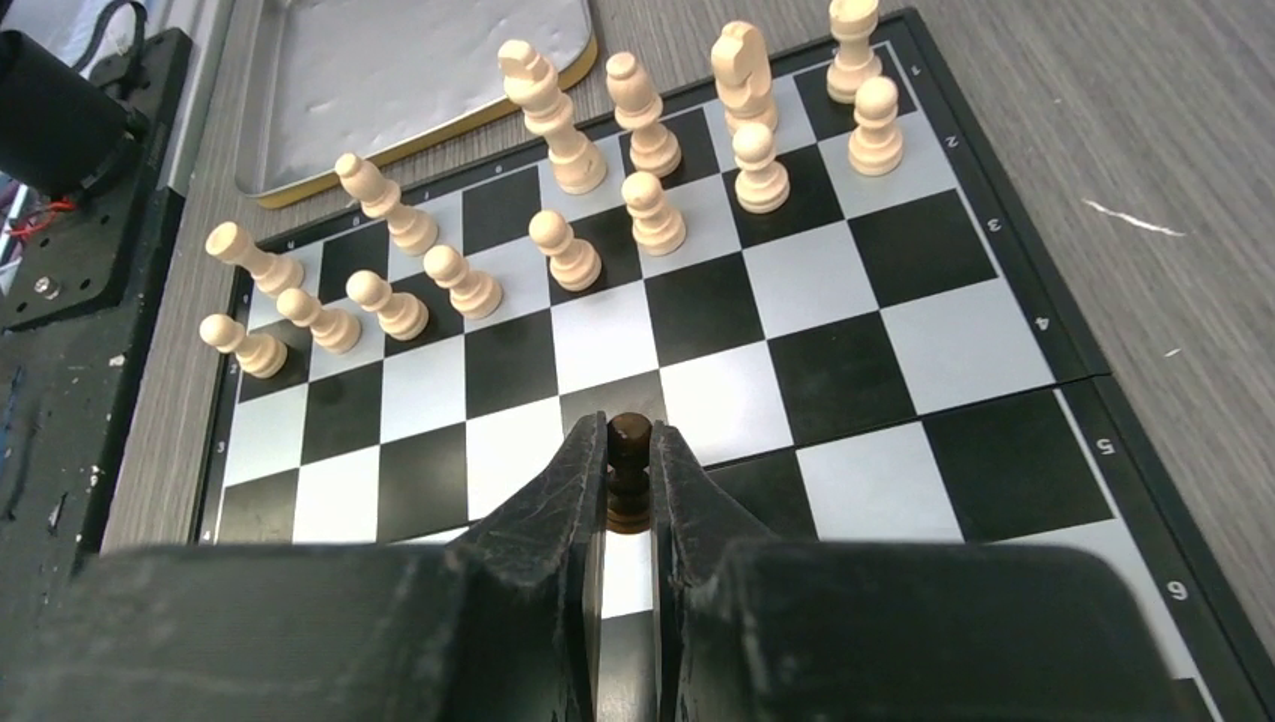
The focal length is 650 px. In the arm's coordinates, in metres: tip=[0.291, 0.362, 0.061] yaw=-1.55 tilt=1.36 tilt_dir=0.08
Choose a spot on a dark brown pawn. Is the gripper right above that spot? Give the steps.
Dark brown pawn: pixel (630, 427)
Spot straight below the gripper: (627, 436)
Error right in the picture ~ 0.002 m
Error up in the picture ~ 0.000 m
Picture right, in the arm's axes = (cos(yaw), sin(yaw)) = (cos(-1.55), sin(-1.55)) = (0.021, -1.000)
Picture up, in the arm's axes = (-sin(yaw), cos(yaw)) = (1.000, 0.021)
Move = error right * picture right + error up * picture up = 0.002 * (0.021, -1.000) + 0.000 * (1.000, 0.021) = (0.000, -0.002) m
Target = tip + move = (0.291, 0.362) + (0.000, -0.002) = (0.291, 0.360) m
Length of the move = sqrt(0.000**2 + (-0.002)**2) = 0.002 m
Lined up (within 0.02 m)? 0.002 < 0.02, so yes
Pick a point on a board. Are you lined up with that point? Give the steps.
Board: pixel (851, 339)
Spot straight below the gripper: (627, 436)
Error right in the picture ~ 0.054 m
Error up in the picture ~ 0.034 m
Picture right, in the arm's axes = (cos(yaw), sin(yaw)) = (cos(-1.55), sin(-1.55)) = (0.021, -1.000)
Picture up, in the arm's axes = (-sin(yaw), cos(yaw)) = (1.000, 0.021)
Move = error right * picture right + error up * picture up = 0.054 * (0.021, -1.000) + 0.034 * (1.000, 0.021) = (0.035, -0.053) m
Target = tip + move = (0.291, 0.362) + (0.035, -0.053) = (0.326, 0.309) m
Length of the move = sqrt(0.035**2 + (-0.053)**2) = 0.064 m
Lined up (within 0.02 m)? 0.064 >= 0.02, so no
